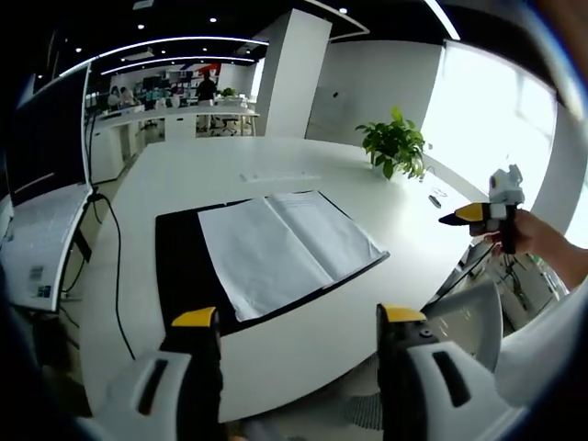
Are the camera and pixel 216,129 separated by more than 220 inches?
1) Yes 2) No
2) No
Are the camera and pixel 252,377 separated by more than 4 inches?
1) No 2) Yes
2) Yes
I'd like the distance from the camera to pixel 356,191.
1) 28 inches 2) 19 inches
1) 28 inches
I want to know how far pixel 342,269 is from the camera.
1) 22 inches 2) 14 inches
2) 14 inches
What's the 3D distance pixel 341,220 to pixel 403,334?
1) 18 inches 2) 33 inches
1) 18 inches
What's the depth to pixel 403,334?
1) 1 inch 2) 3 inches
2) 3 inches
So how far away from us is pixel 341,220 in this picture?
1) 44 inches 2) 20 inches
2) 20 inches
